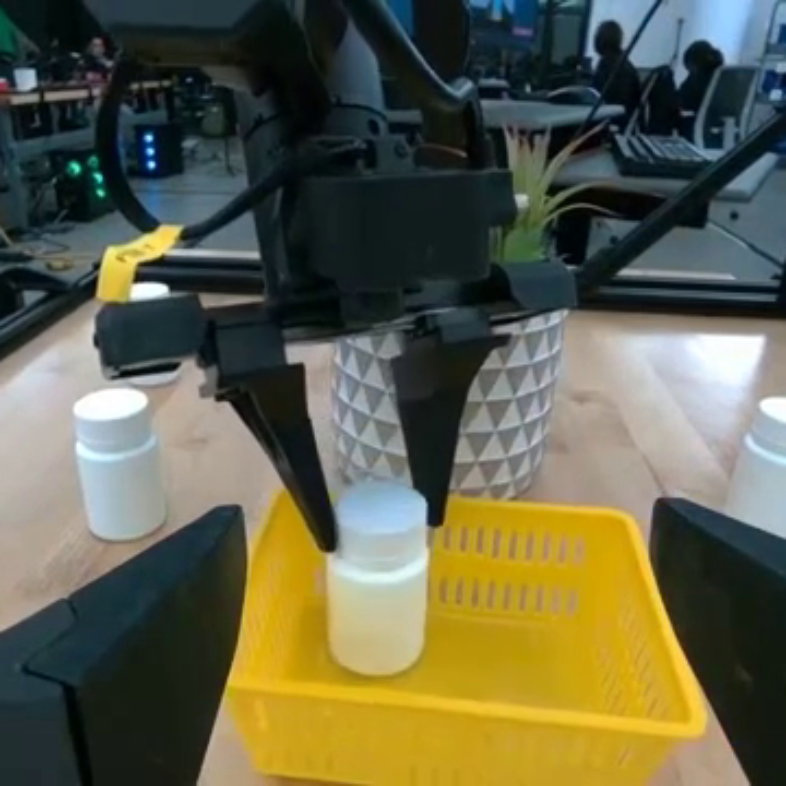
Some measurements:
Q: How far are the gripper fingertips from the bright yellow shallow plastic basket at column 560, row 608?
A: The fingertips are 22.2 cm from the bright yellow shallow plastic basket at column 560, row 608.
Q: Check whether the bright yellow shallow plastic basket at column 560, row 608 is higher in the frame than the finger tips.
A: No.
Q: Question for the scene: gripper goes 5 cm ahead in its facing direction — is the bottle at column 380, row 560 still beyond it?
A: yes
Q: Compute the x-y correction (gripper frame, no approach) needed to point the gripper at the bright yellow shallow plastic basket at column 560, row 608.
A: Aligning the claw with the bright yellow shallow plastic basket at column 560, row 608 in the tool frame takes 6.9 cm right and 13.4 cm down.
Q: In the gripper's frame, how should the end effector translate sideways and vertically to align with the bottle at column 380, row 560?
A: The sideways and vertical offset from the gripper's axis to the bottle at column 380, row 560 is 1.0 cm left and 8.5 cm down.
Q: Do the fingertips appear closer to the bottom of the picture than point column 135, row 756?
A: No.
